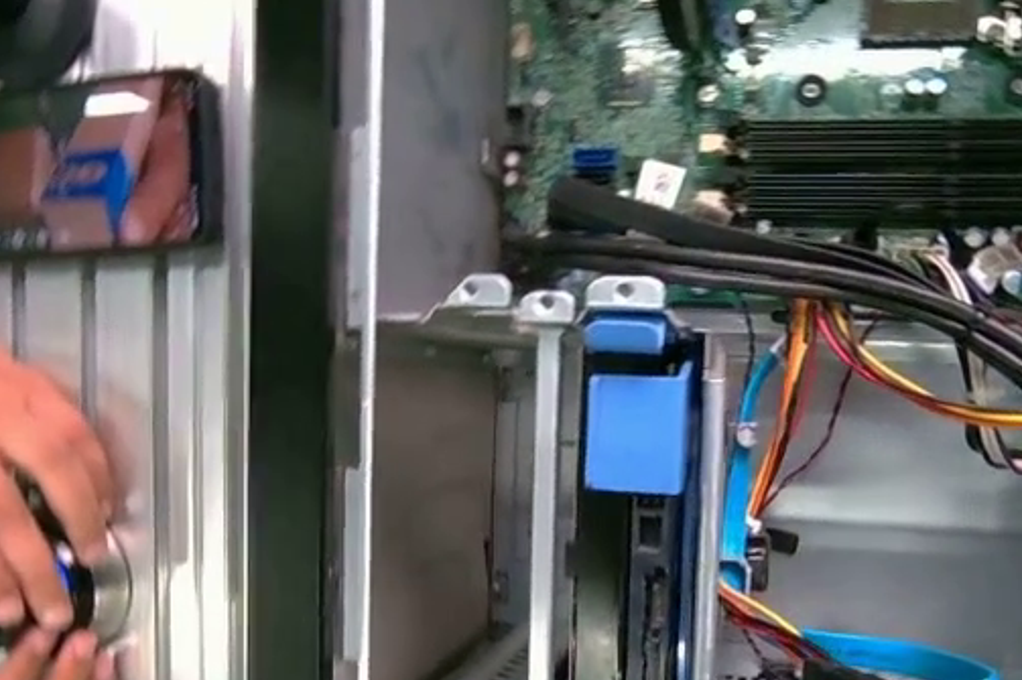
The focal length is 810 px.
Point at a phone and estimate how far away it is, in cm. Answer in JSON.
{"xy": [104, 165], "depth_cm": 36.7}
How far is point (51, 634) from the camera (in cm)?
36.9
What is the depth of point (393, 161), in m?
0.242
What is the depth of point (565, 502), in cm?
19.4
